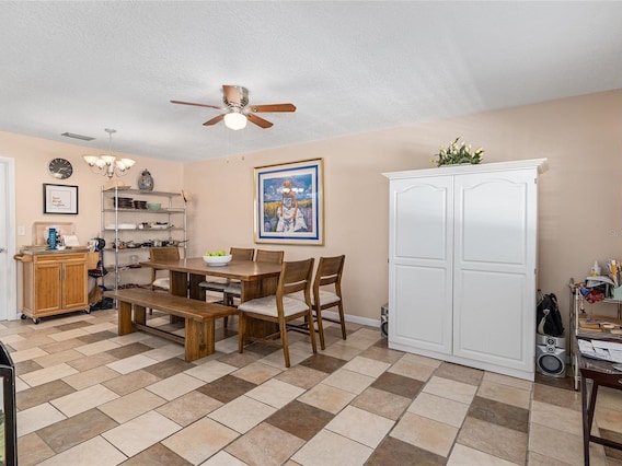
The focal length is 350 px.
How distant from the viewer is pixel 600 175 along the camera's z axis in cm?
312

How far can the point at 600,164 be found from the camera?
3121 mm

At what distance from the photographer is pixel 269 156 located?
17.2 ft

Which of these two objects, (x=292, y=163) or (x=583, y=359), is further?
(x=292, y=163)

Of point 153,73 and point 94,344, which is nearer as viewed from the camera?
point 153,73

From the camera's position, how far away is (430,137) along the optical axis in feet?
13.0

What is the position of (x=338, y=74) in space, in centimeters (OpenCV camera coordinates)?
(22, -124, 275)

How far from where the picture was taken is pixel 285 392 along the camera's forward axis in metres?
2.60

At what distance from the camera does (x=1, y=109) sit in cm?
345

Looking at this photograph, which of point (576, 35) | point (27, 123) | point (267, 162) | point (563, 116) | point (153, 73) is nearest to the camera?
point (576, 35)

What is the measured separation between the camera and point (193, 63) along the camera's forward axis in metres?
2.51

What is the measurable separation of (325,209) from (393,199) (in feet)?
4.57

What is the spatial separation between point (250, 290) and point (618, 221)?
331 centimetres

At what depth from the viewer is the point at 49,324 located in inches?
167

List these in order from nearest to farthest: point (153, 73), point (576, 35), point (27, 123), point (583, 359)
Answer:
point (583, 359) → point (576, 35) → point (153, 73) → point (27, 123)

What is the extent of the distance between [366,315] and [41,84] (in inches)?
160

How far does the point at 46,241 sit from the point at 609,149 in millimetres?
6432

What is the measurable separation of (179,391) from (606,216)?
379 cm

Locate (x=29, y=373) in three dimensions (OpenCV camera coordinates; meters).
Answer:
(-2.33, 1.16, 2.79)

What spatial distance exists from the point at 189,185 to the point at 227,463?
539cm

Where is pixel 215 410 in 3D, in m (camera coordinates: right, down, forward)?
(-0.64, 1.19, 2.32)

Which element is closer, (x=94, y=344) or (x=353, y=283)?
(x=94, y=344)

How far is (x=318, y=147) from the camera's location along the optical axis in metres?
4.76
